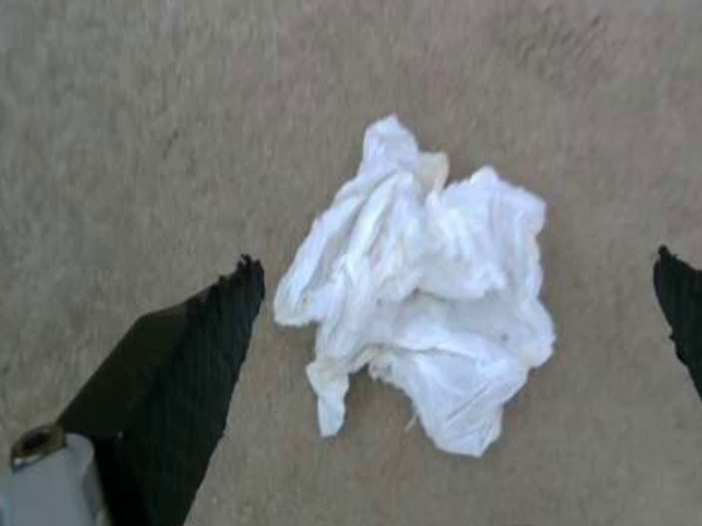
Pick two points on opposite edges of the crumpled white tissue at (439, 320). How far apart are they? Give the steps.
Actual size: about 9.8 cm
Edges: (302, 242), (529, 371)
Size in pixels = sqrt((529 - 302)^2 + (371 - 242)^2) = 261 px
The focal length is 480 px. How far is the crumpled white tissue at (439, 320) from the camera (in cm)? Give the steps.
Distance from the camera = focal length * actual size / size in pixels = 480 * 9.8 / 261 = 18.0 cm
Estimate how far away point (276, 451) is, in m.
0.197
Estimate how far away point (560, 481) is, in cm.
20.1
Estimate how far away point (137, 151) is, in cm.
20.3
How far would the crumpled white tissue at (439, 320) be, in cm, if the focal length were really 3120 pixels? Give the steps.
Distance from the camera = focal length * actual size / size in pixels = 3120 * 9.8 / 261 = 117.1 cm
